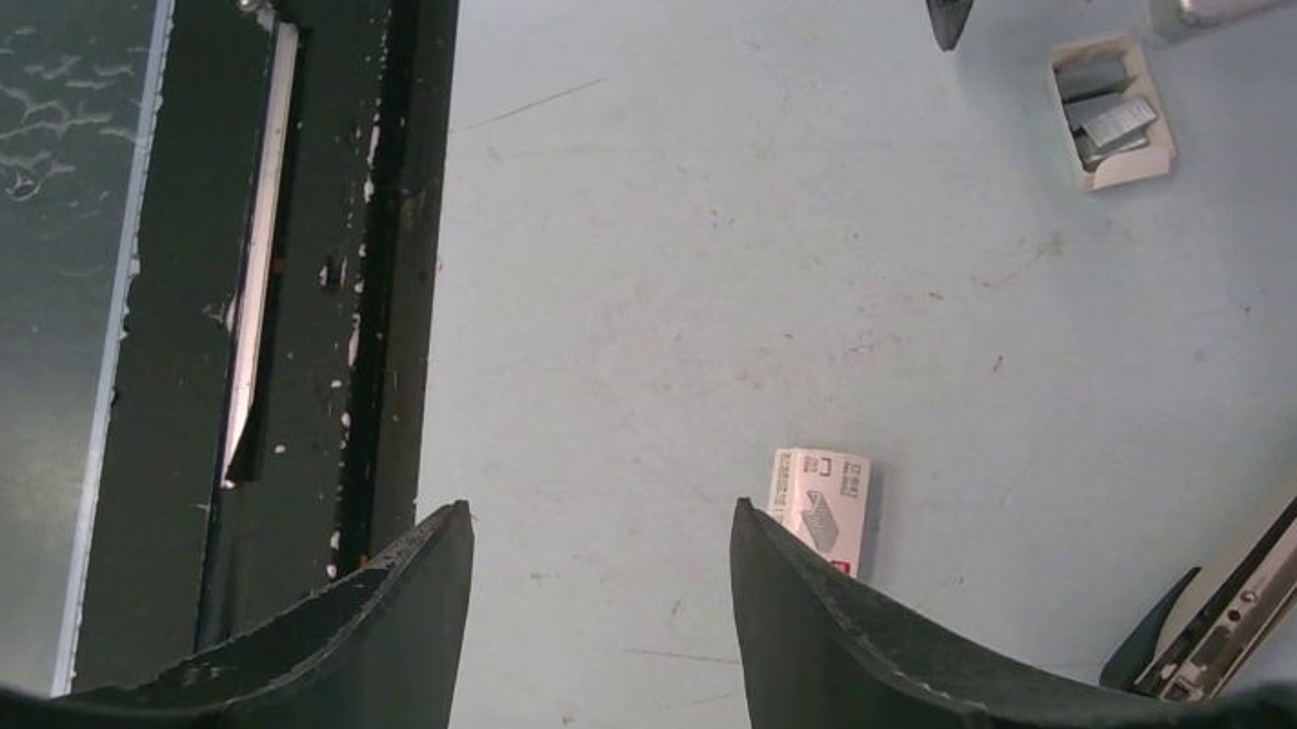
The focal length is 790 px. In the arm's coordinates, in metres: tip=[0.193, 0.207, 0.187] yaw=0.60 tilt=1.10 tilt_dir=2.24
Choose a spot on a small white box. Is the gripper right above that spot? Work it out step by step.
Small white box: pixel (817, 500)
Going straight down, the gripper lands at: (656, 563)
Gap right in the image ~ 0.063 m
Gap up in the image ~ 0.023 m
Image right, in the arm's axes = (cos(yaw), sin(yaw)) = (cos(0.60), sin(0.60)) = (0.825, 0.565)
Image up, in the arm's axes = (-sin(yaw), cos(yaw)) = (-0.565, 0.825)
Move = gap right * image right + gap up * image up = 0.063 * (0.825, 0.565) + 0.023 * (-0.565, 0.825) = (0.039, 0.055) m
Goal = tip + move = (0.193, 0.207) + (0.039, 0.055) = (0.232, 0.262) m
Distance to move = sqrt(0.039**2 + 0.055**2) = 0.067 m
Lined up (within 0.02 m)? 0.067 >= 0.02, so no
